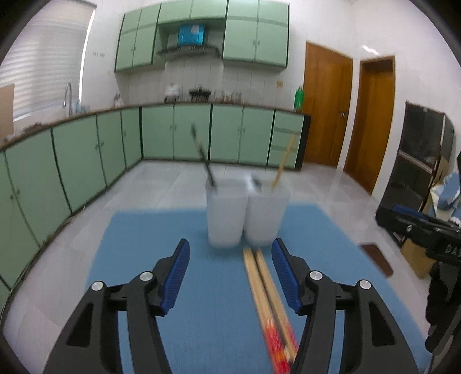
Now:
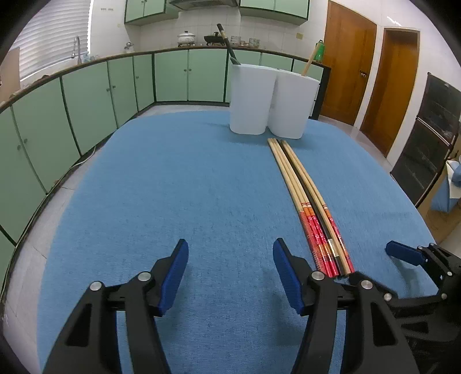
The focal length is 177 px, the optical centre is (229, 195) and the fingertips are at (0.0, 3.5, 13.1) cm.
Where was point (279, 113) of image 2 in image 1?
[252, 225]
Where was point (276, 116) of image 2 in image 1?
[250, 228]
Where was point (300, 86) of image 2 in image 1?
[270, 204]
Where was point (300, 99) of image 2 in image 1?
[271, 213]
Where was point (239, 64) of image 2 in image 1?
[215, 186]
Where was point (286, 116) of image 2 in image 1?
[259, 227]
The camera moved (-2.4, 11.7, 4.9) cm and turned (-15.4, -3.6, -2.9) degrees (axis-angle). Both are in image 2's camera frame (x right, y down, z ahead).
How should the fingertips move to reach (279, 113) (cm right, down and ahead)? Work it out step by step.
In image 1: (252, 225)
Lens distortion: too large to triangulate
Depth by eye ≈ 27.3 cm
Right of the camera ≈ 8.5 cm
Down from the camera ≈ -14.1 cm
From the fingertips = (right, down, depth) - fingertips = (8.5, -14.1, 27.3) - (0.0, 3.5, 13.1) = (8.5, -17.6, 14.2) cm
If I closed now, would that point be between the fingertips? no
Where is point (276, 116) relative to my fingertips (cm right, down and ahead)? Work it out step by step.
In image 1: (250, 228)
Lens distortion: too large to triangulate
Depth by eye ≈ 28.0 cm
Right of the camera ≈ 8.1 cm
Down from the camera ≈ -13.7 cm
From the fingertips = (right, down, depth) - fingertips = (8.1, -13.7, 28.0) - (0.0, 3.5, 13.1) = (8.1, -17.2, 14.9) cm
If I closed now, would that point be between the fingertips? no
